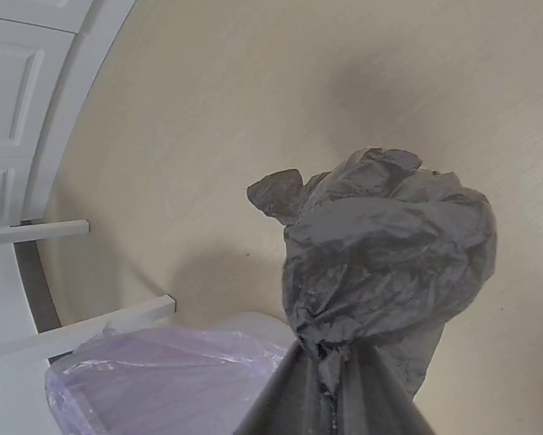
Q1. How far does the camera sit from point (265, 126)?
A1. 0.363 m or so.

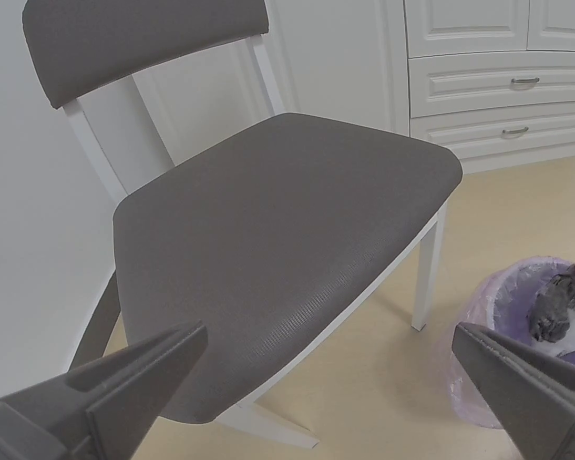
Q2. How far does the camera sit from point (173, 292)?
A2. 0.235 m or so.

